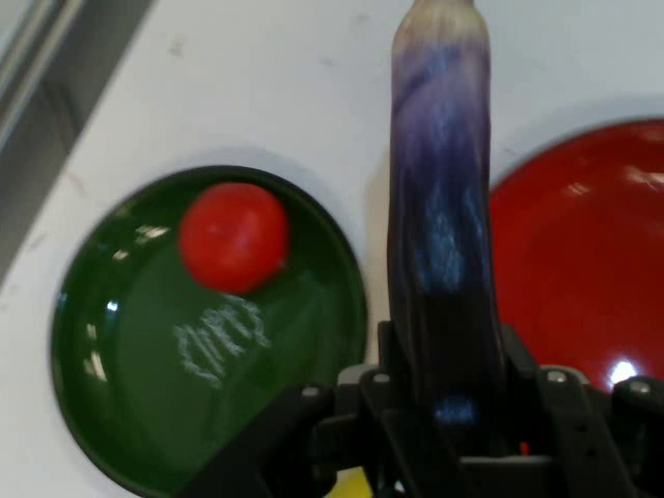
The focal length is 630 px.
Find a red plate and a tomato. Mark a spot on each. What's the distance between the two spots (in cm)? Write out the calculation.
Red plate: at (581, 270), depth ≈ 38.9 cm
Tomato: at (233, 237), depth ≈ 38.7 cm
Gap across the image ≈ 21.5 cm
Depth gap = 38.9 - 38.7 = 0.2 cm
Total distance = √(gap across the image² + depth gap²) = √(21.5² + 0.2²) = 21.5 cm
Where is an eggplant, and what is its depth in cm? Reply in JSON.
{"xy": [441, 208], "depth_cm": 15.3}
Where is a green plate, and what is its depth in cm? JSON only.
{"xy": [115, 394], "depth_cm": 44.3}
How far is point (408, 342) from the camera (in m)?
0.151
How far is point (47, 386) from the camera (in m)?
0.464
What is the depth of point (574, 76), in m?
0.417
